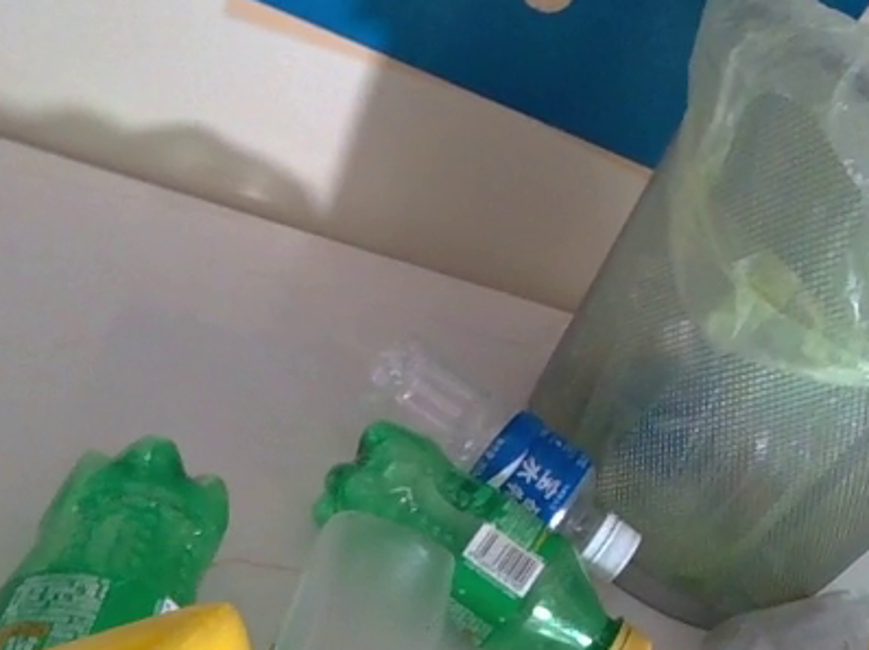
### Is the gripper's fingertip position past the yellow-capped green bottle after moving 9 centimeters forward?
nope

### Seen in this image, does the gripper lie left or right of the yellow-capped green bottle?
right

